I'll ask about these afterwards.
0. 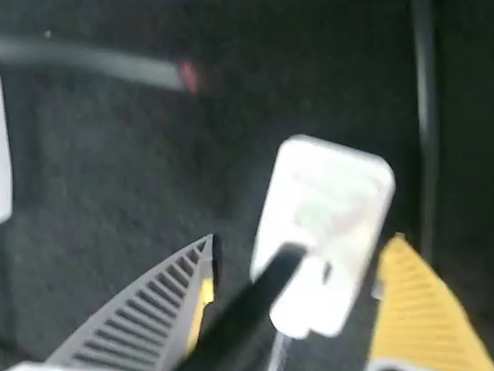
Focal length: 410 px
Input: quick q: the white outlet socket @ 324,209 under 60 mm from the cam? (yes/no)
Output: no
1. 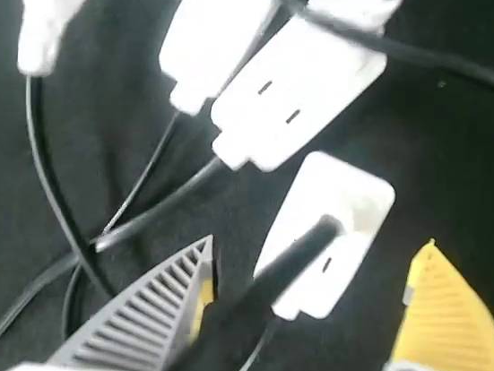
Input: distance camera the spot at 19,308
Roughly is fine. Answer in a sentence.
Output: It's about 155 mm away.
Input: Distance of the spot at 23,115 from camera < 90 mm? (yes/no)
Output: no
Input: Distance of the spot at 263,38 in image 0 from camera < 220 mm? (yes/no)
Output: yes
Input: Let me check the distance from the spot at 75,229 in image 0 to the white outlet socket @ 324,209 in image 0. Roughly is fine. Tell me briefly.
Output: About 87 mm, straight-line.
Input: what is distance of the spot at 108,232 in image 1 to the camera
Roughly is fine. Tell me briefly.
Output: Somewhere near 135 mm.
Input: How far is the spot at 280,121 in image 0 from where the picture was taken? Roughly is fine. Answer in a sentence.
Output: I'd estimate 125 mm.
